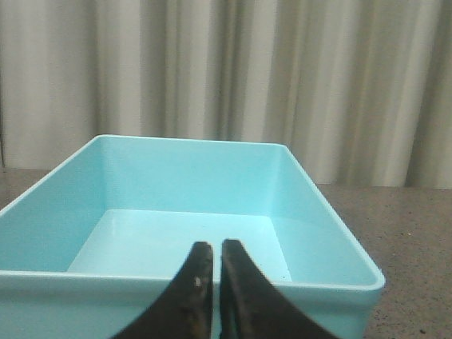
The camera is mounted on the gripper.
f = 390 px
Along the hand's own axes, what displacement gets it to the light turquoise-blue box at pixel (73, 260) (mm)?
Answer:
139 left, 146 down, 246 forward
